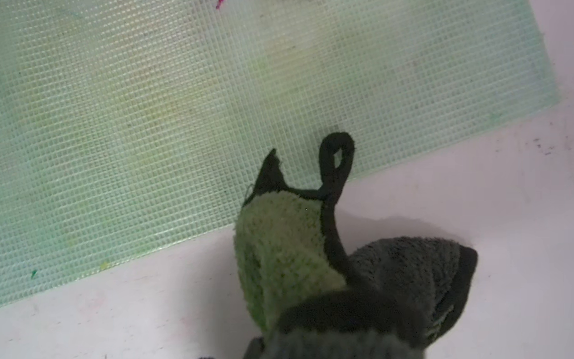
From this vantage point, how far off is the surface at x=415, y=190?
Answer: 161 millimeters
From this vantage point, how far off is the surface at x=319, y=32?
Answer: 163 millimeters
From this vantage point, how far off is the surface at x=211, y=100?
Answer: 164 millimeters
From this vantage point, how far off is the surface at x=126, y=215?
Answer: 165 millimeters
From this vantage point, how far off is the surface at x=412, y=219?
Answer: 161 millimeters
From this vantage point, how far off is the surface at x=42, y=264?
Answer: 166 millimeters
